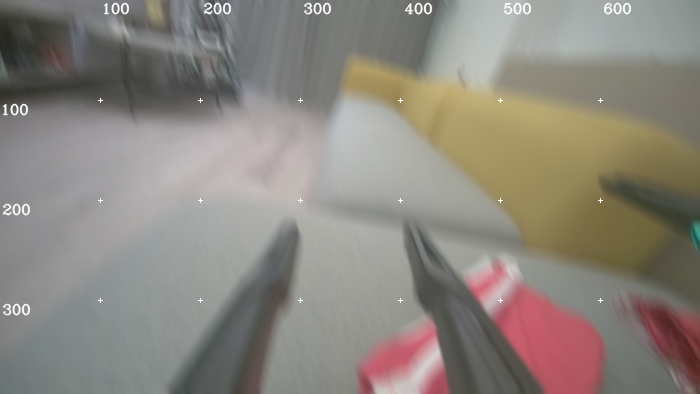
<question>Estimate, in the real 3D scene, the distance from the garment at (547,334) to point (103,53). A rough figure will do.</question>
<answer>Roughly 9 feet.</answer>
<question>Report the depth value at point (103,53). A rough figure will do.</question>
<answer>Roughly 6 feet.</answer>
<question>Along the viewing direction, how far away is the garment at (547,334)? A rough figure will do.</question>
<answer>Roughly 1 foot.</answer>
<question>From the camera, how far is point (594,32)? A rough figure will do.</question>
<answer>Roughly 4 feet.</answer>
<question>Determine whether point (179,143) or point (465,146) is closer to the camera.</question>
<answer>Point (465,146).</answer>
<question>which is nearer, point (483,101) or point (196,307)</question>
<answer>Point (196,307).</answer>
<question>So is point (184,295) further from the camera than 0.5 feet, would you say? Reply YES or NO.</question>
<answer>YES.</answer>
